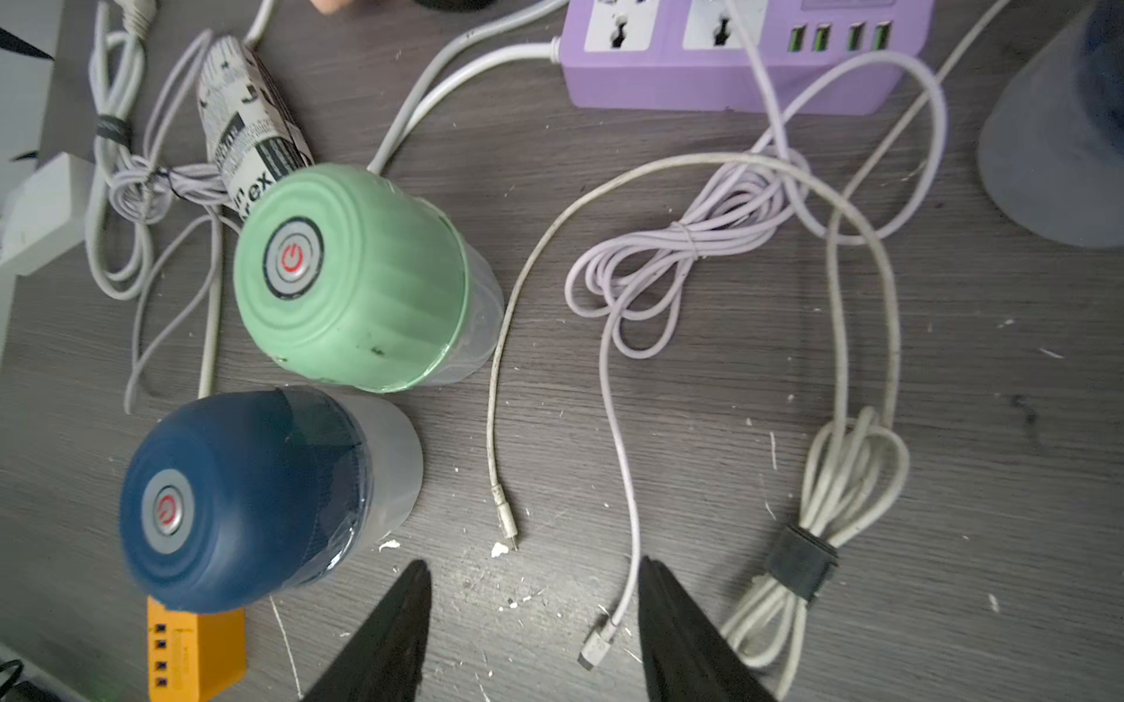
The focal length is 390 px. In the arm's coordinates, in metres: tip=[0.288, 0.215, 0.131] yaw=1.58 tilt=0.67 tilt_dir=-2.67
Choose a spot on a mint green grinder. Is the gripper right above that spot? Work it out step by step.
Mint green grinder: at (369, 293)
Going straight down, the gripper lands at: (620, 487)
Gap right in the image ≈ -0.066 m
Gap up in the image ≈ 0.075 m
Image right, in the arm's axes = (cos(yaw), sin(yaw)) = (cos(1.58), sin(1.58)) = (-0.009, 1.000)
Image up, in the arm's axes = (-sin(yaw), cos(yaw)) = (-1.000, -0.009)
Move = gap right · image right + gap up · image up = -0.066 · (-0.009, 1.000) + 0.075 · (-1.000, -0.009) = (-0.074, -0.067) m
Target = tip + move = (0.288, 0.215) + (-0.074, -0.067) = (0.214, 0.148) m
Distance to move = √((-0.074)² + (-0.067)²) = 0.100 m
Lined up (within 0.02 m)? 0.100 ≥ 0.02, so no
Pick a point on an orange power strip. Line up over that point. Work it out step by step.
Orange power strip: at (196, 644)
Going straight down, the gripper lands at: (620, 487)
Gap right in the image ≈ -0.267 m
Gap up in the image ≈ -0.105 m
Image right, in the arm's axes = (cos(yaw), sin(yaw)) = (cos(1.58), sin(1.58)) = (-0.009, 1.000)
Image up, in the arm's axes = (-sin(yaw), cos(yaw)) = (-1.000, -0.009)
Move = gap right · image right + gap up · image up = -0.267 · (-0.009, 1.000) + (-0.105) · (-1.000, -0.009) = (0.107, -0.266) m
Target = tip + move = (0.288, 0.215) + (0.107, -0.266) = (0.395, -0.051) m
Distance to move = √(0.107² + (-0.266)²) = 0.287 m
Lined up to begin with (within 0.02 m)? 0.287 ≥ 0.02, so no
